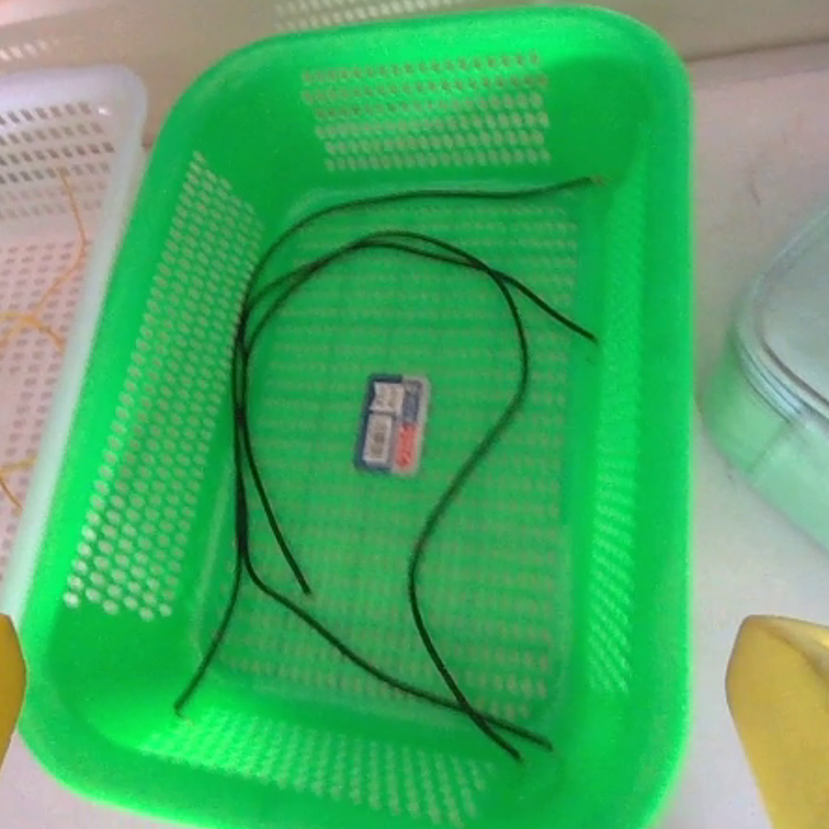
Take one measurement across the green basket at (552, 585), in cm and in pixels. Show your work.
True size ≈ 25.7 cm
Opposite edges: (75, 419), (688, 426)
Size in pixels = √((688 − 75)² + (426 − 419)²) = 613 px
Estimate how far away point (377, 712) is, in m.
0.341
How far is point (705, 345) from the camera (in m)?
0.369
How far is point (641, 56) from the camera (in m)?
0.333
